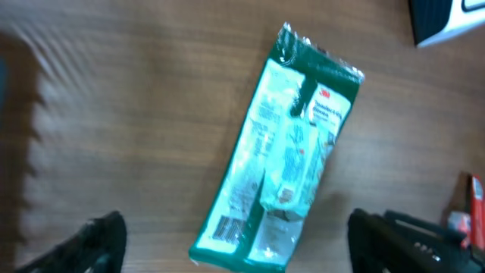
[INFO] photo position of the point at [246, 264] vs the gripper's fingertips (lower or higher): lower
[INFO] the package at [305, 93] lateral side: right
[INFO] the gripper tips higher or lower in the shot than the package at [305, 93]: lower
